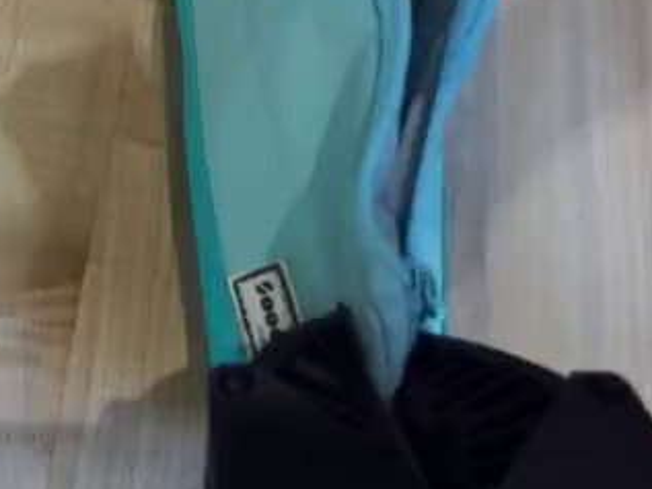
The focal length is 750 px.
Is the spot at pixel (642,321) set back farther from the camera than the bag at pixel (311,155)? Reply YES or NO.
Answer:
YES.
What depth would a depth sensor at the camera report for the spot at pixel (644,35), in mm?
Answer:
401 millimeters.
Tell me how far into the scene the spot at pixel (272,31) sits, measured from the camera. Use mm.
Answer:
216 millimeters.
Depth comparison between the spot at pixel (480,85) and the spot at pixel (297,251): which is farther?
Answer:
The spot at pixel (480,85).
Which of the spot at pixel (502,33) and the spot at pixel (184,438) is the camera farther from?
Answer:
The spot at pixel (502,33).
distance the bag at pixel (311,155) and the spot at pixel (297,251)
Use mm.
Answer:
27 millimeters.
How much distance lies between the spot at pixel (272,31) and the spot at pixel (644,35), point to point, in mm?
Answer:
252 millimeters.
